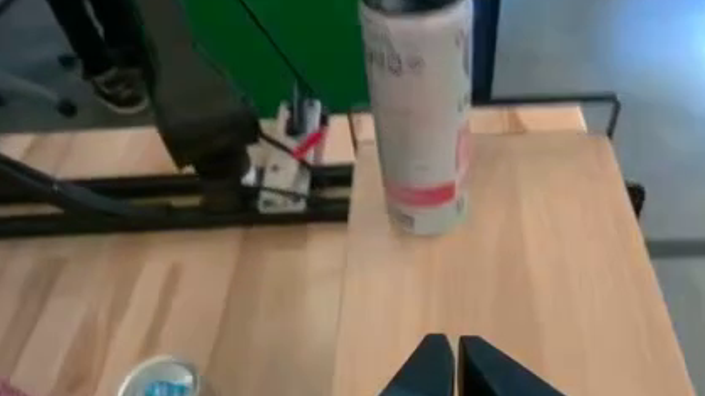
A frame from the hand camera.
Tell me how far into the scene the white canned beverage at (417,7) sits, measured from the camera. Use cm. 26.0 cm
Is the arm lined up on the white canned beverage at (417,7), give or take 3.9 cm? Nope
